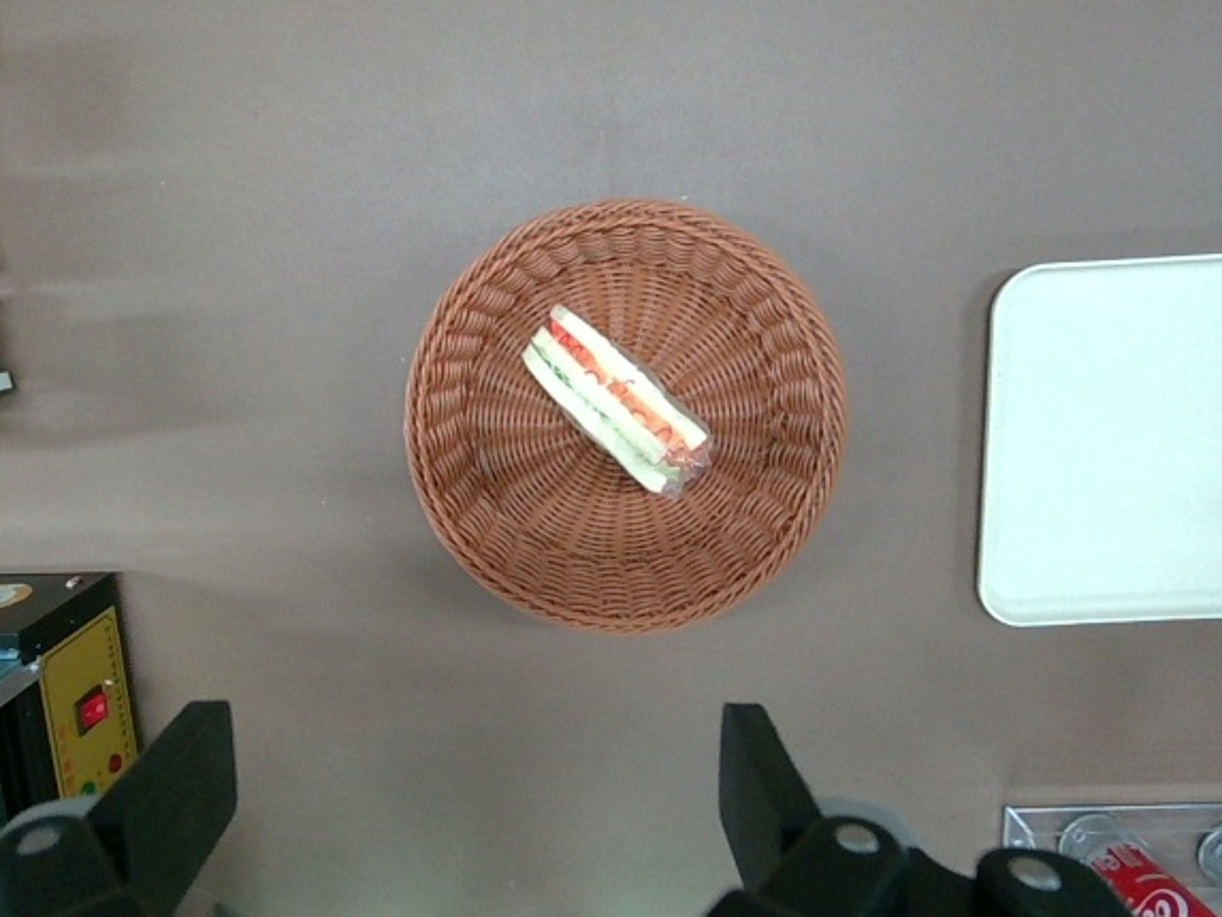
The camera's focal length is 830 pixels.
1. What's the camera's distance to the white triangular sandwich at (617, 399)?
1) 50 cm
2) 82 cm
1
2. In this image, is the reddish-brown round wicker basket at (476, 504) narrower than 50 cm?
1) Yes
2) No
1
